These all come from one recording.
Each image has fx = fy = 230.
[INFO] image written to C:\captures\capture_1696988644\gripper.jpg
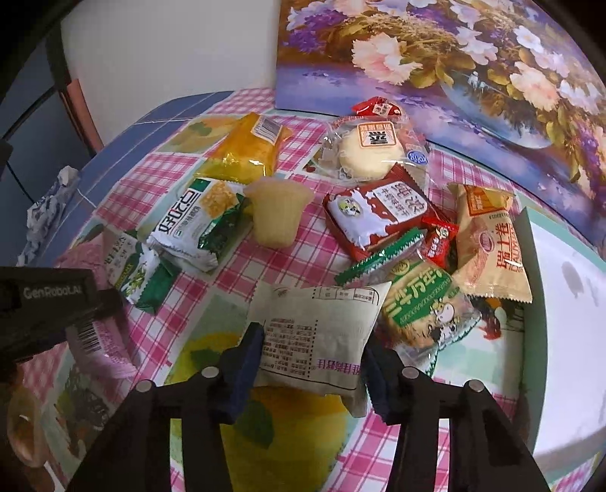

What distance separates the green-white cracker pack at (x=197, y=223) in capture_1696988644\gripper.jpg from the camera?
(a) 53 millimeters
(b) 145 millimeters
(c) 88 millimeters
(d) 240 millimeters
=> b
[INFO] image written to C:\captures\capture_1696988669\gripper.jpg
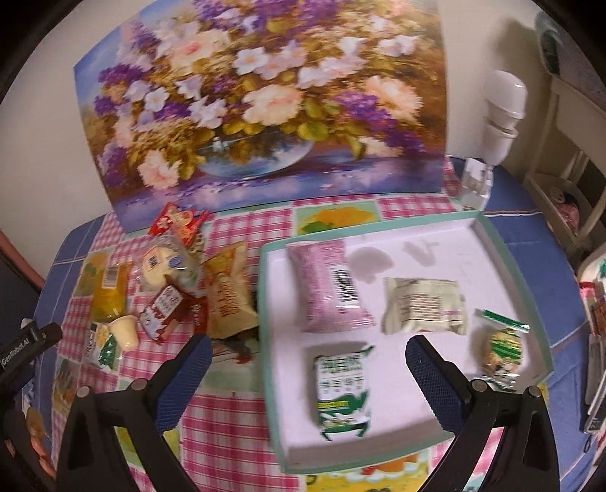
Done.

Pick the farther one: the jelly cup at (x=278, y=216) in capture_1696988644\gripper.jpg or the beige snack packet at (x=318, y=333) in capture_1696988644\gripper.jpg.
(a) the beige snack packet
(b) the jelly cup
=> b
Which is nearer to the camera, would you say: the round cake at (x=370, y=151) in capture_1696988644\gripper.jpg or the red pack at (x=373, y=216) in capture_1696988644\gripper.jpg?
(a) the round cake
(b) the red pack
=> b
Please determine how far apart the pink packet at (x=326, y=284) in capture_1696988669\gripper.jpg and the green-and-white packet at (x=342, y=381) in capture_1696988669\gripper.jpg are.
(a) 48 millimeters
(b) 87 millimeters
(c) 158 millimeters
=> b
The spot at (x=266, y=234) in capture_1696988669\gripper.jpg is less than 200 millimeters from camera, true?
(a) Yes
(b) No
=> b
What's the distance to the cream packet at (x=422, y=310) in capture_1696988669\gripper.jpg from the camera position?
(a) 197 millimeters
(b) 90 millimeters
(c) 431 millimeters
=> a
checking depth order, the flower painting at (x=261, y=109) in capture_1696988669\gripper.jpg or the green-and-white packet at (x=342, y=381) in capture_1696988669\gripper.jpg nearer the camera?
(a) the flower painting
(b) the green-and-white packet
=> b
